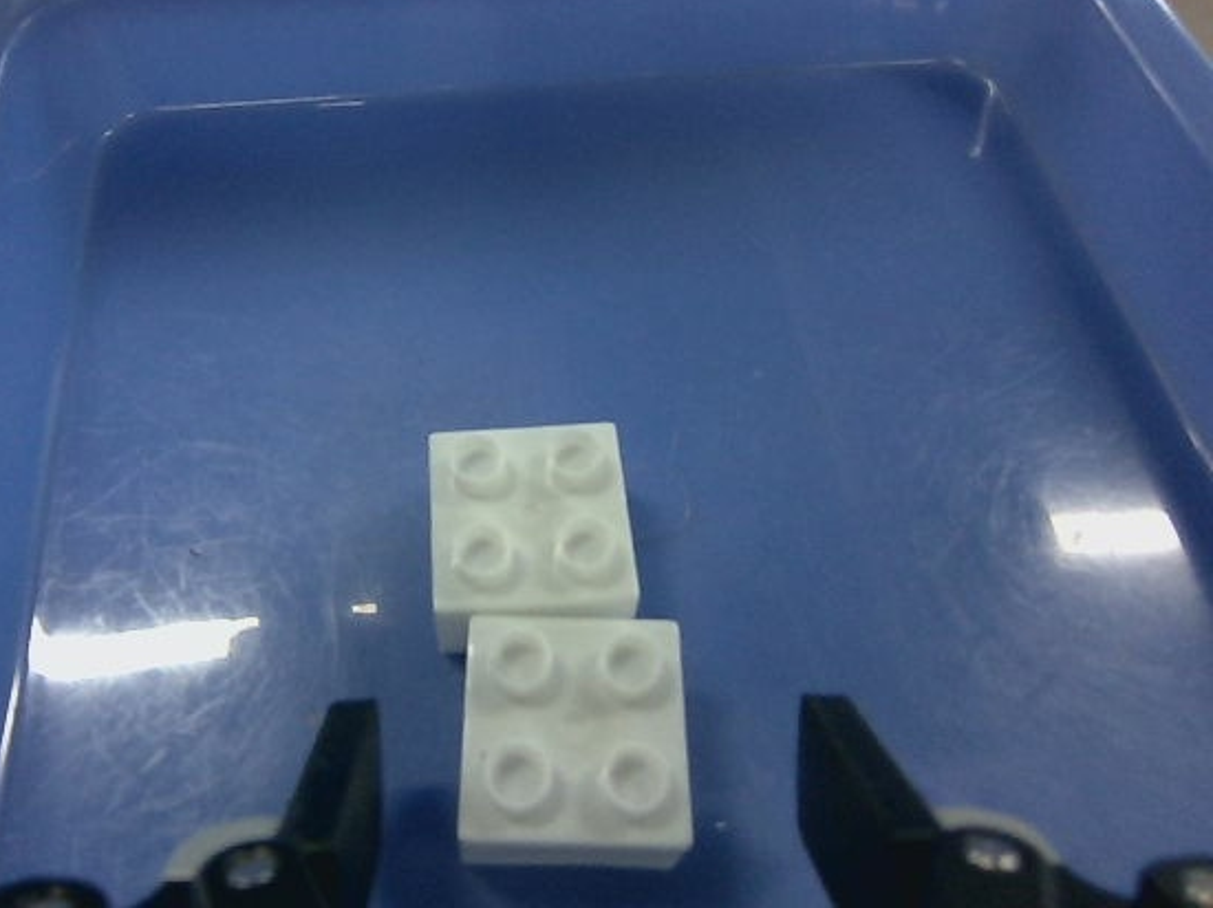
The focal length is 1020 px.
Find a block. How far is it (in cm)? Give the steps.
Location: (574, 776)
Edges: (574, 865), (580, 621)
Span in the image = √((580 − 574)² + (865 − 621)²) = 244 px
True span ≈ 3.4 cm
Distance = focal length × true span ÷ span in the image = 1020 × 3.4 ÷ 244 = 14.2 cm
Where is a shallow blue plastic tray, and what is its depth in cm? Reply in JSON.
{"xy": [828, 201], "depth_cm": 23.2}
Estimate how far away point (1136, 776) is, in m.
0.16
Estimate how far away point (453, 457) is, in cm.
17.0
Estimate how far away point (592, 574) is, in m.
0.16
